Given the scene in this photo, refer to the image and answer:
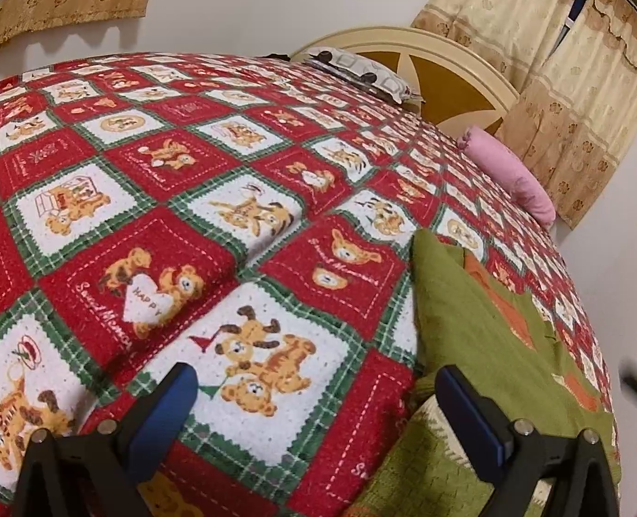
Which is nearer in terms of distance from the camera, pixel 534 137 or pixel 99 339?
pixel 99 339

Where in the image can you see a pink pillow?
[508, 177]

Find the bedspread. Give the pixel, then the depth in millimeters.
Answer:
(159, 257), 133 millimeters

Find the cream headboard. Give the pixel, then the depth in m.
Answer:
(442, 62), 1.183 m

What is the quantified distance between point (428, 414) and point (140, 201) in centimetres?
19.8

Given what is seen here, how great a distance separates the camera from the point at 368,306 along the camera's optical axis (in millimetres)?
166

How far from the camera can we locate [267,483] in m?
0.08

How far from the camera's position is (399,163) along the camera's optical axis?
43.9cm

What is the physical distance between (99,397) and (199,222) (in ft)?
0.38

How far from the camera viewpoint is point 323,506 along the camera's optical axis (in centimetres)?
7.6

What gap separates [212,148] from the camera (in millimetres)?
232

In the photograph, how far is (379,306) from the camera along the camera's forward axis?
170 mm

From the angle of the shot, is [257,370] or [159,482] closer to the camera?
[159,482]

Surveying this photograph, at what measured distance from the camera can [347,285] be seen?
172 millimetres

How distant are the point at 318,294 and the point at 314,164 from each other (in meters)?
0.17

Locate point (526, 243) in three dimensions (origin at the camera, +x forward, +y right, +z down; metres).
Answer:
(0.542, 0.487, -0.049)

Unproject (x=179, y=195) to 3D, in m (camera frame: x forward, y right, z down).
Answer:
(0.173, -0.092, -0.044)

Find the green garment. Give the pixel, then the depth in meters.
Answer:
(484, 340), 0.159 meters

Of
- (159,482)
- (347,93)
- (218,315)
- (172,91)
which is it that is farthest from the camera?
(347,93)

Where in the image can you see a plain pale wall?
[253, 10]

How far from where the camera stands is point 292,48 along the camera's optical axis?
144.7 centimetres

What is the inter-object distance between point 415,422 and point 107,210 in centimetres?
19.9

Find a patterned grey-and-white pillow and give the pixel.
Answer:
[360,68]
